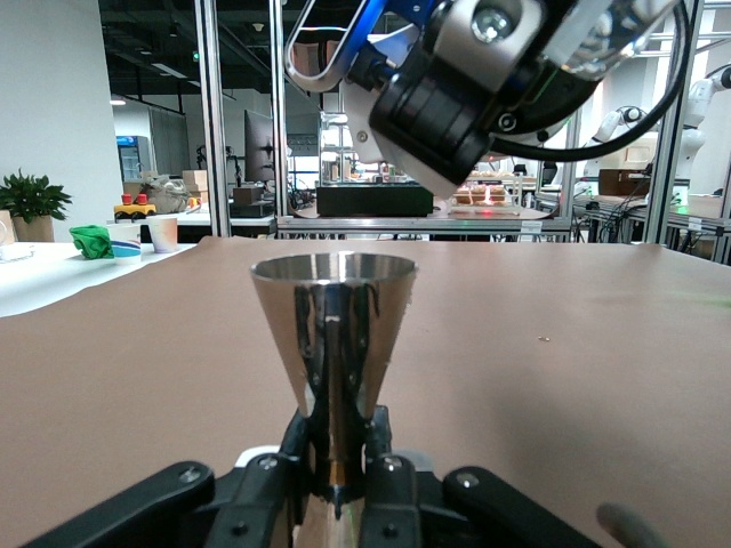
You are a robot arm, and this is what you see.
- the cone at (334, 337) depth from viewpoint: 111 mm
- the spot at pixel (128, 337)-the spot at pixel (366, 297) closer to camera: the spot at pixel (366, 297)
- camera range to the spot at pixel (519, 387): 393 mm
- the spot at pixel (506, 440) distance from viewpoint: 317 mm
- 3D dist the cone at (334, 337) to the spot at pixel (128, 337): 485 mm
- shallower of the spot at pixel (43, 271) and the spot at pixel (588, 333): the spot at pixel (588, 333)
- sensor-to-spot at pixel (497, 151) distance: 234 mm
